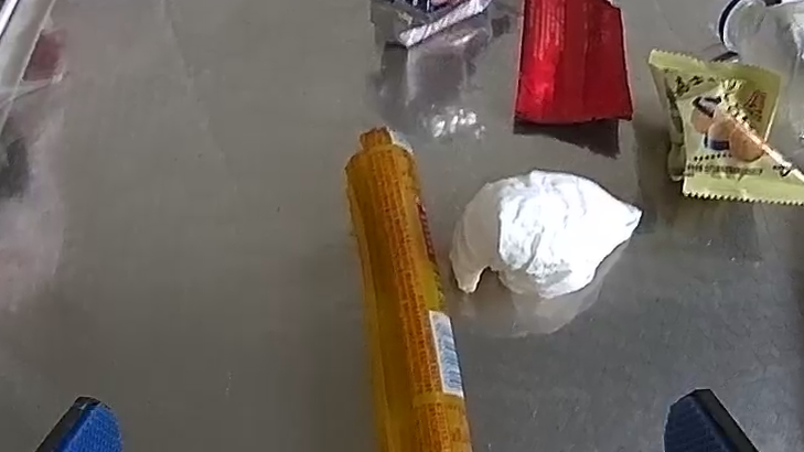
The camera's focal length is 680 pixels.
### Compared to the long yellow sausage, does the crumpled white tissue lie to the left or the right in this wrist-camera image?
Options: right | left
right

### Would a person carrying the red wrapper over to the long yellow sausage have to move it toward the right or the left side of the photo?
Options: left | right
left

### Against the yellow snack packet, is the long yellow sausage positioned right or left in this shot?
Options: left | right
left

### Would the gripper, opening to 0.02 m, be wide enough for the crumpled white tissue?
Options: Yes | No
No

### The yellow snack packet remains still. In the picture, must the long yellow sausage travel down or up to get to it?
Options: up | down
up

